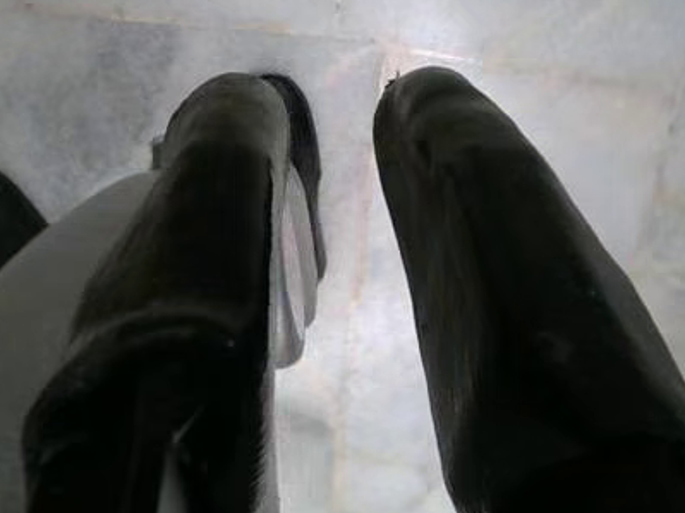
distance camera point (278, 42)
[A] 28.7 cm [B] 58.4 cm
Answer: B
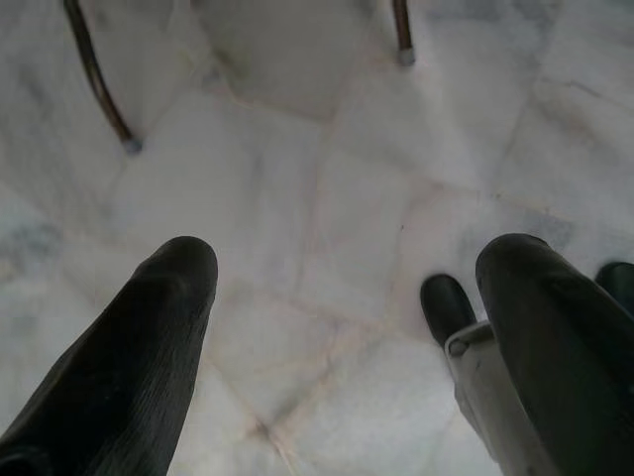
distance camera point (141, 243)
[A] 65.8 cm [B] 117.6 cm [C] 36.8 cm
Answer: A
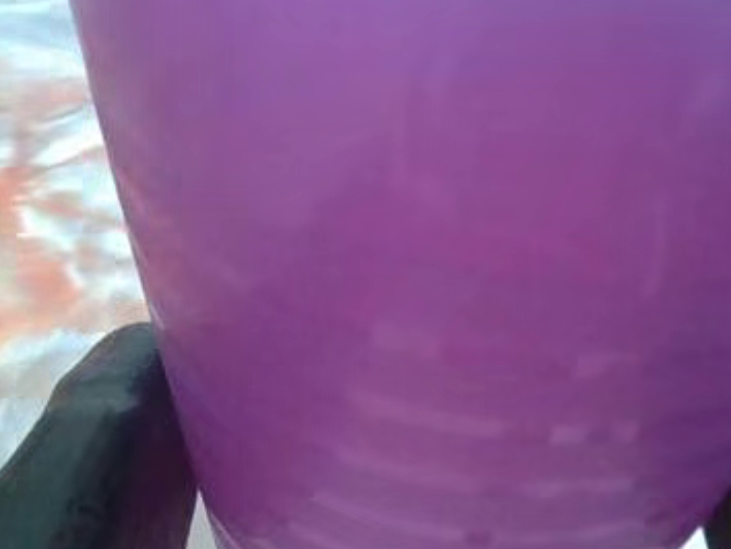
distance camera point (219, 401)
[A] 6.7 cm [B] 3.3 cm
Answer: A
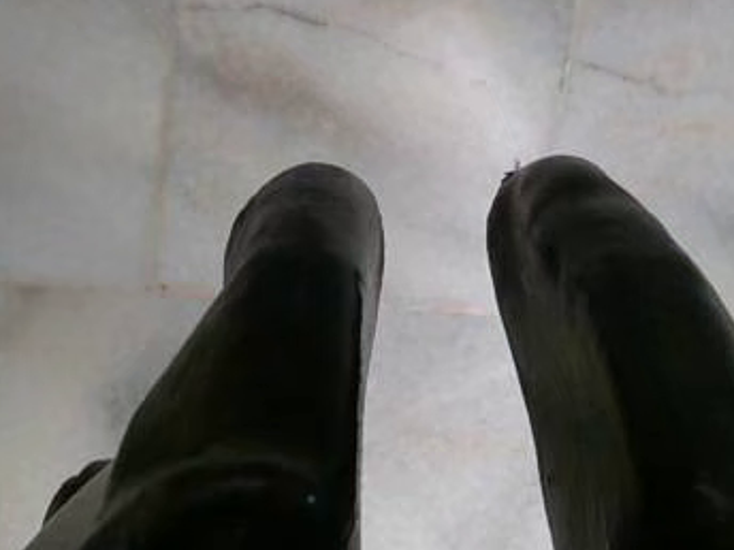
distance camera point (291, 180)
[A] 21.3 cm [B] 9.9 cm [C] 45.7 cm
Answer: B
